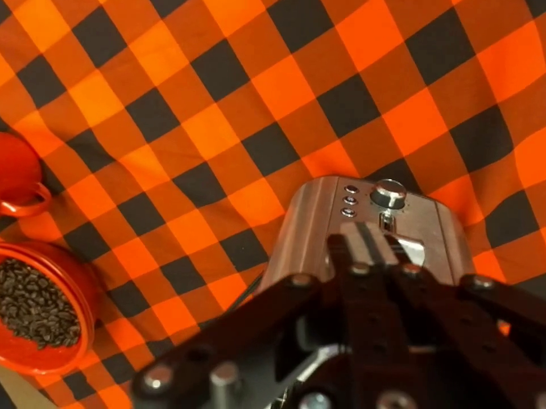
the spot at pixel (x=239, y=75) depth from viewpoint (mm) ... 373
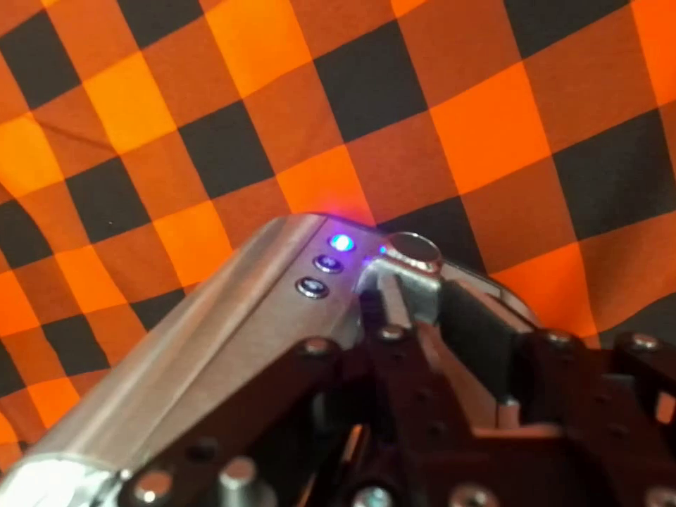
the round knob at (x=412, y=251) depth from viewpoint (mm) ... 189
